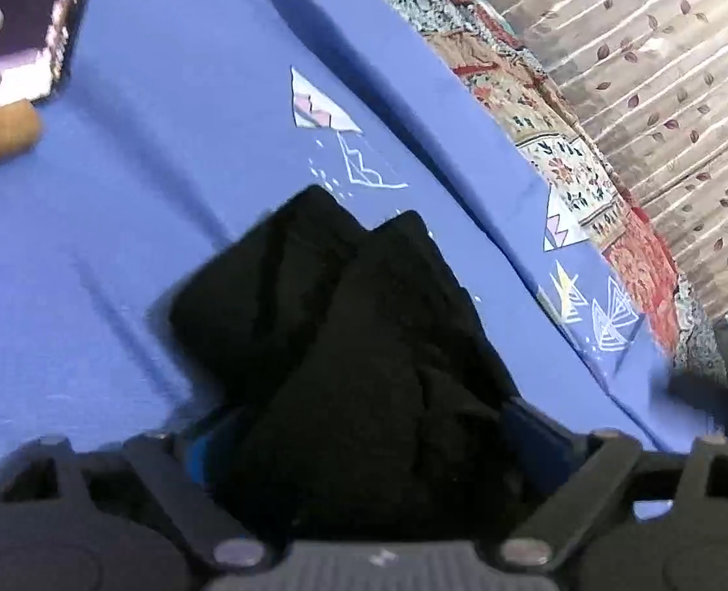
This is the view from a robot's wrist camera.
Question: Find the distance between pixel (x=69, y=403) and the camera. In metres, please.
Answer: 0.111

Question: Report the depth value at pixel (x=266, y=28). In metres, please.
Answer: 0.390

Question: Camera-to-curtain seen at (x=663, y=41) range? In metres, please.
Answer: 0.991

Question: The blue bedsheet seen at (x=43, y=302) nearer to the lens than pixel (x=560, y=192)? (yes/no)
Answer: yes

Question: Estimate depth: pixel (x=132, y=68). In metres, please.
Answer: 0.207

